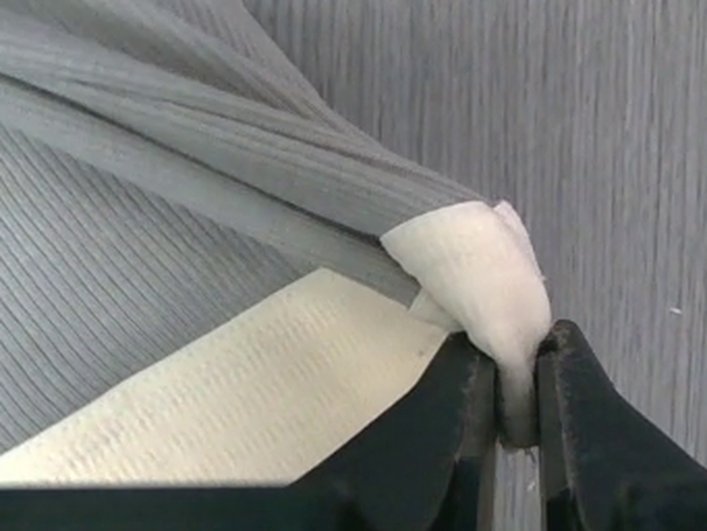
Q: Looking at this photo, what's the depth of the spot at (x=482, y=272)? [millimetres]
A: Roughly 124 mm.
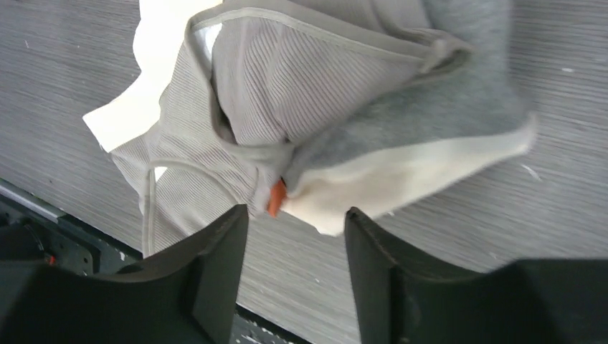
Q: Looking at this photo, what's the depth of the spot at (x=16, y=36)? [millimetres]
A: Roughly 302 mm.
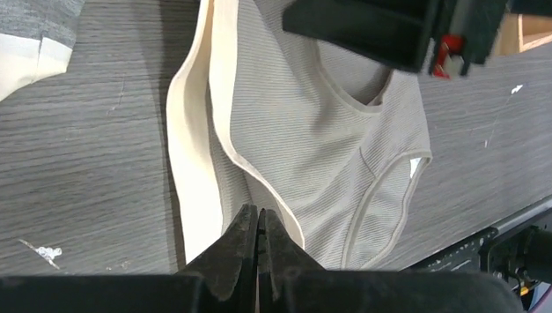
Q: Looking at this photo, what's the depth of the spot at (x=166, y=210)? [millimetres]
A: Roughly 215 mm.
